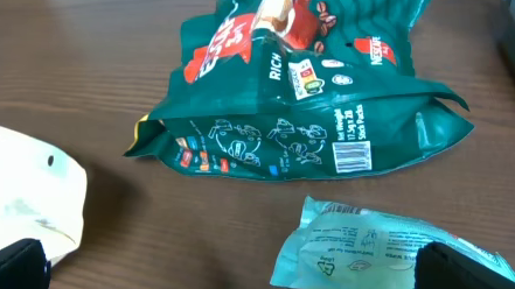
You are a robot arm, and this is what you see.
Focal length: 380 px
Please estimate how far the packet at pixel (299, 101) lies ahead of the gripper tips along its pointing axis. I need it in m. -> 0.144m.
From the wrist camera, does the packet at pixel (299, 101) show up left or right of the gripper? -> Right.
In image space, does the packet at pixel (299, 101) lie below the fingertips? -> No.
